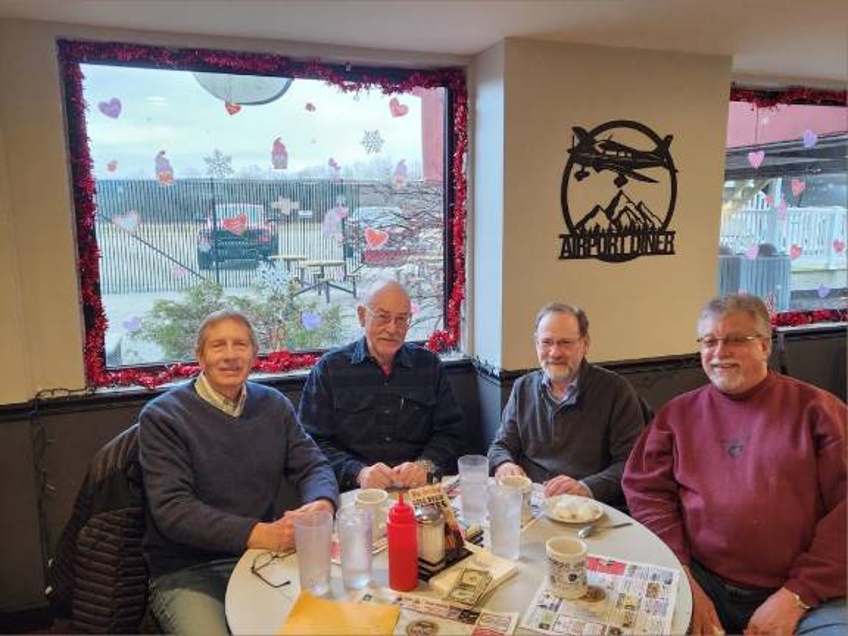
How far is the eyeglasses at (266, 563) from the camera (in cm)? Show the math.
Opposite edges: (253, 559), (290, 584)
Actual size ≈ 10.0 cm
Size in pixels = √((290 - 253)² + (584 - 559)²) = 45 px
Focal length ≈ 640 px
Depth = focal length × actual size / size in pixels = 640 × 10.0 / 45 = 142.2 cm
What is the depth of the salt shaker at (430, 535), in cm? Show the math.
Opposite edges: (428, 504), (433, 565)
Actual size ≈ 12.8 cm
Size in pixels = √((433 - 428)² + (565 - 504)²) = 61 px
Depth = focal length × actual size / size in pixels = 640 × 12.8 / 61 = 134.3 cm
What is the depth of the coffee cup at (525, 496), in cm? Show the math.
Opposite edges: (504, 476), (528, 522)
Actual size ≈ 13.5 cm
Size in pixels = √((528 - 504)² + (522 - 476)²) = 52 px
Depth = focal length × actual size / size in pixels = 640 × 13.5 / 52 = 166.2 cm
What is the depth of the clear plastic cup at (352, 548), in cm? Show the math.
Opposite edges: (353, 506), (355, 590)
Actual size ≈ 17.2 cm
Size in pixels = √((355 - 353)² + (590 - 506)²) = 84 px
Depth = focal length × actual size / size in pixels = 640 × 17.2 / 84 = 131.0 cm
